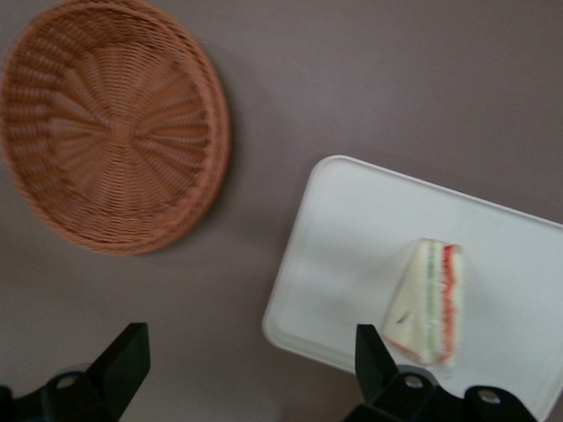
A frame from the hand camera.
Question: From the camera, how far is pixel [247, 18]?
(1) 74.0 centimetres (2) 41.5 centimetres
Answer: 2

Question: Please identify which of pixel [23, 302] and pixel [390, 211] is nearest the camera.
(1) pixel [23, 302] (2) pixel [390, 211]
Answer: 2

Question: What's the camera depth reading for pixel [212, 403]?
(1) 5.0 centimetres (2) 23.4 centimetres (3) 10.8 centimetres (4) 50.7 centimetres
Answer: 4

